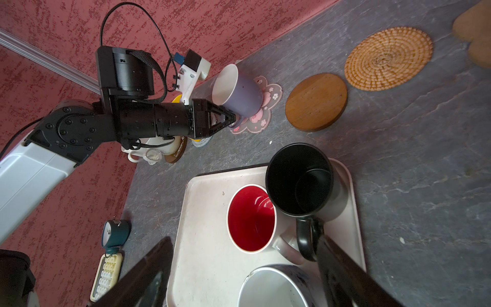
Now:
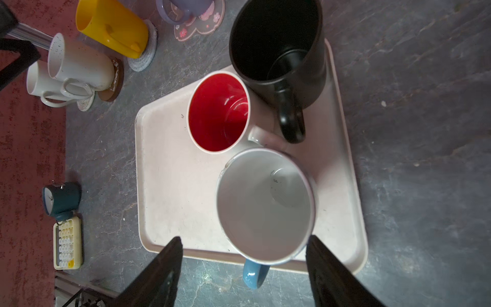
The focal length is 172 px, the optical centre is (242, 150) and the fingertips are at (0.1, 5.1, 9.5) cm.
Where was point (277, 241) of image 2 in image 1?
out of view
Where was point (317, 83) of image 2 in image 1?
[338, 203]
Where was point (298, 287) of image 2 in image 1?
out of view
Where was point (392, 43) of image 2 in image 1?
[408, 185]
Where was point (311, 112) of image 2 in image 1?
[332, 225]
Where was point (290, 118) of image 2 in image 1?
[307, 241]
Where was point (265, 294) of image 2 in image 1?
out of view
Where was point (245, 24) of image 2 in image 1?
[280, 160]
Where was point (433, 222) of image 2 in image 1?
out of view
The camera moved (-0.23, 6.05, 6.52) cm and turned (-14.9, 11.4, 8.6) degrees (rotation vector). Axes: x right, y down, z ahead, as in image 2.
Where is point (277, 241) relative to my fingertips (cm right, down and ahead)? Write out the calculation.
In image 1: out of view, so can't triangulate
Depth by eye: about 14.7 cm
Right of the camera: about 3.0 cm
Down from the camera: about 7.2 cm
From the fingertips = (right, down, depth) - fingertips = (3.0, 7.2, 14.7) - (0.1, 5.1, 9.5) = (2.9, 2.1, 5.2) cm
Is that point where the fingertips would close? no
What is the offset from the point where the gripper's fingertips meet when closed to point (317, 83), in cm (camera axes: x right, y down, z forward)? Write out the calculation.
In image 1: (338, 203)
Lens distortion: small, but non-square pixels can throw off triangulation
Depth by eye: about 17.7 cm
Right of the camera: about 7.7 cm
Down from the camera: about -6.4 cm
From the fingertips = (right, down, depth) - fingertips = (7.7, -6.4, 17.7) - (0.1, 5.1, 9.5) = (7.6, -11.5, 8.2) cm
Is that point where the fingertips would close? no
